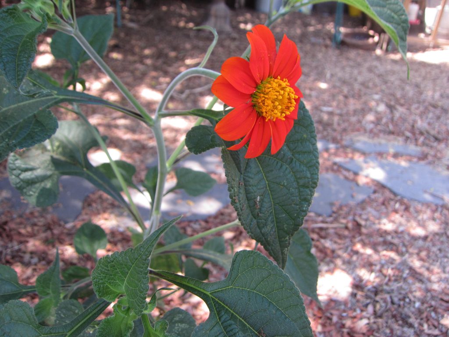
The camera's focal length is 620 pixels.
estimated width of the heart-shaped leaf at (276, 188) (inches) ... 1.9
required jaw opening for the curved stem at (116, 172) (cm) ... 0.4
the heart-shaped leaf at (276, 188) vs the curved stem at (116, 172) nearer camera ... heart-shaped leaf
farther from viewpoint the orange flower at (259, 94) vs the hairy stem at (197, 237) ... hairy stem
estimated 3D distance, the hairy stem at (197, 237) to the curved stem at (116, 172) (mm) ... 70
